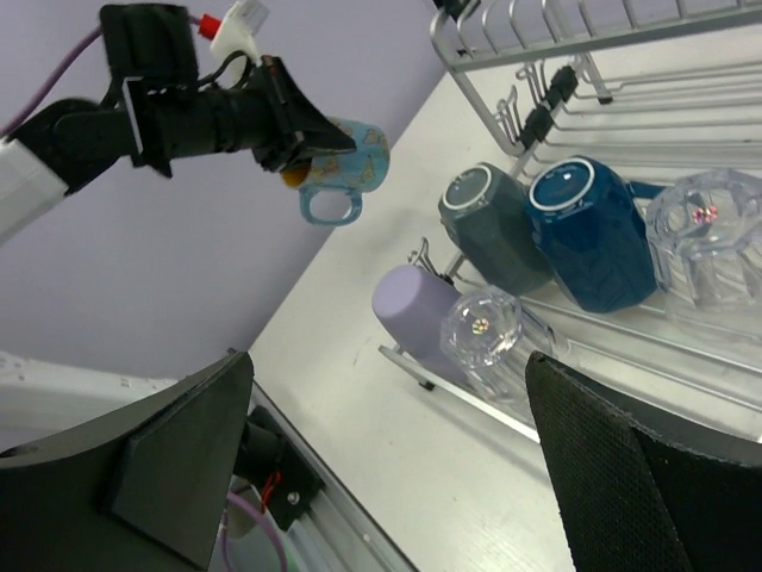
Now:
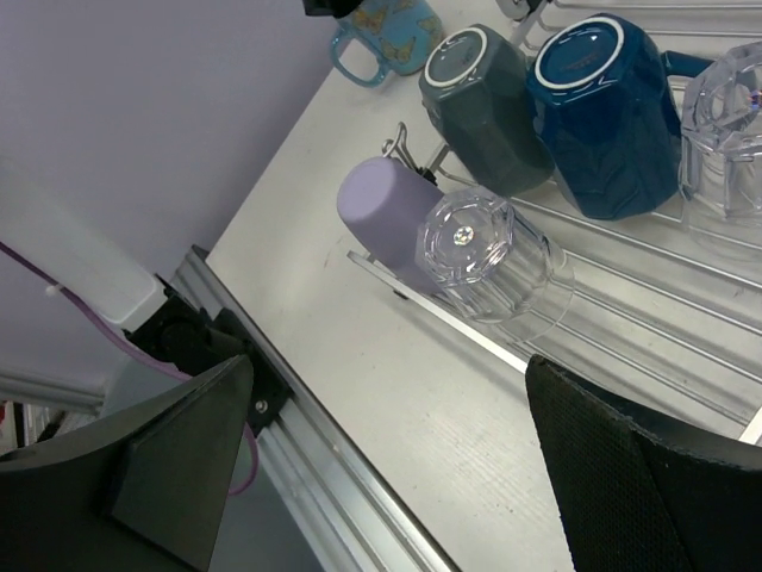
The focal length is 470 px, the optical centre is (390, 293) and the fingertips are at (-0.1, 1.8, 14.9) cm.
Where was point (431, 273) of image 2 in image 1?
[454, 358]
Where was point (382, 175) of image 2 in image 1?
[411, 278]
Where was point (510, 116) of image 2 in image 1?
[513, 231]
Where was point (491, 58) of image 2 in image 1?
[495, 188]
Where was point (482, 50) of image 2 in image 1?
[488, 181]
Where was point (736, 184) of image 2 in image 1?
[699, 278]
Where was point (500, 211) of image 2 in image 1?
[510, 305]
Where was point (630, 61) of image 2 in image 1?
[602, 188]
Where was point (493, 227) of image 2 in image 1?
[505, 319]
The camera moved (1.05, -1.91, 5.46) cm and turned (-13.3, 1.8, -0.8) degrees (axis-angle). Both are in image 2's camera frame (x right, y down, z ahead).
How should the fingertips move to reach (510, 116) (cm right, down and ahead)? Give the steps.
In image 1: (513, 231)
Lens distortion: small
Without the rotation = (513, 231) rotated by (13.3, -1.8, 0.8) degrees = (506, 117)
Disparity in x = 506 - 510 = -4 px, too small to triangulate
Estimated depth ≈ 31.2 cm
Right of the camera = (x - centre x) * depth / focal length = (510 - 390) * 31.2 / 470 = 8.0 cm
Down from the camera = (y - centre y) * depth / focal length = (116 - 293) * 31.2 / 470 = -11.7 cm
Offset = (right, down, depth) - fingertips = (8.0, -11.7, 31.2) - (-0.1, 1.8, 14.9) = (8.1, -13.5, 16.3) cm
Would the fingertips close on that exact spot? no
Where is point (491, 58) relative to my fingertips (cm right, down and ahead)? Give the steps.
In image 1: (495, 188)
Lens distortion: small, but the shift is too small to rely on once the turn is undone
Estimated depth ≈ 29.1 cm
Right of the camera ≈ 6.3 cm
Down from the camera ≈ -14.7 cm
Offset = (right, down, depth) - fingertips = (6.3, -14.7, 29.1) - (-0.1, 1.8, 14.9) = (6.4, -16.5, 14.2) cm
Would the fingertips close on that exact spot? no
